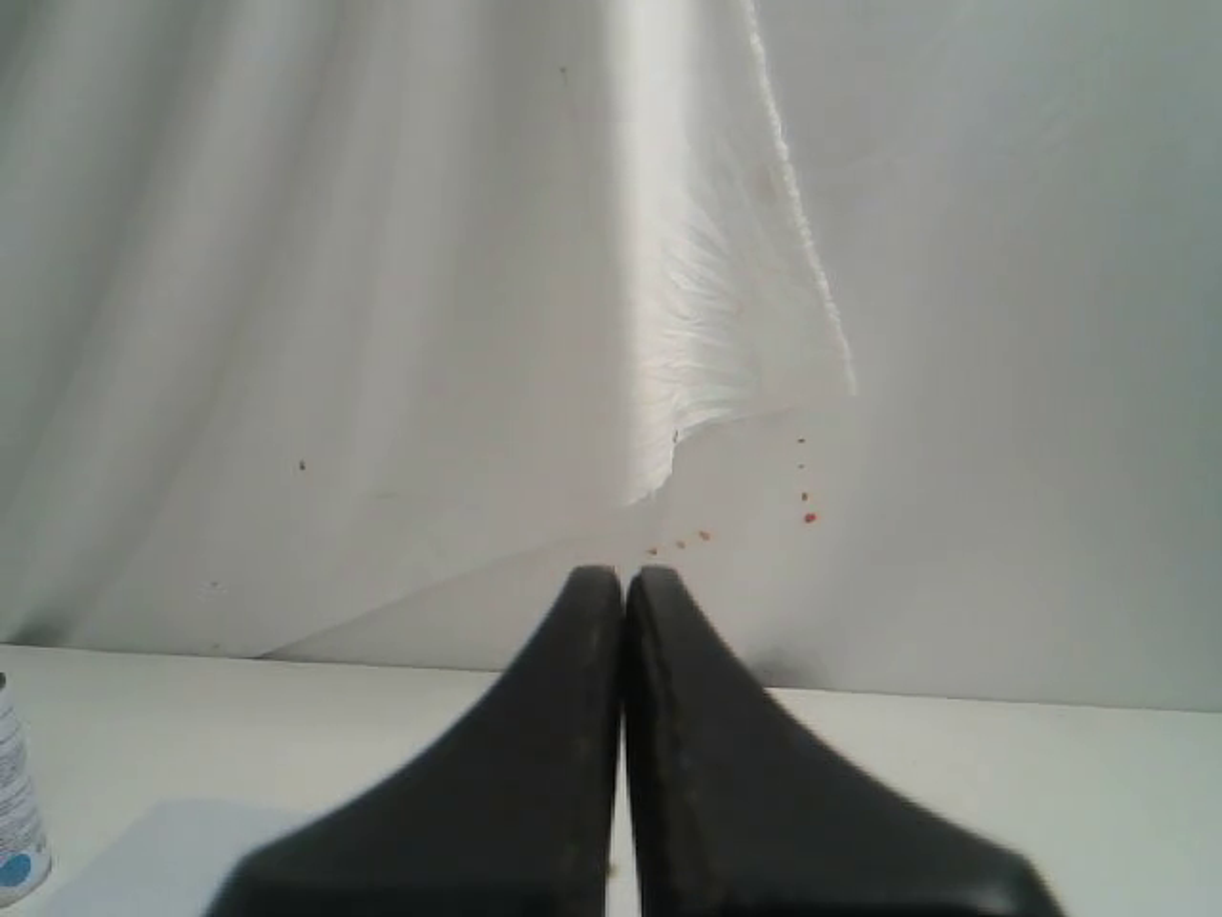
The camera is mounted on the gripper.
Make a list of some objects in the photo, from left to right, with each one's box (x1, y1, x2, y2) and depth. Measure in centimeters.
white plastic curtain: [0, 0, 852, 655], 71.7 cm
white sheet: [286, 0, 1222, 711], 58.7 cm

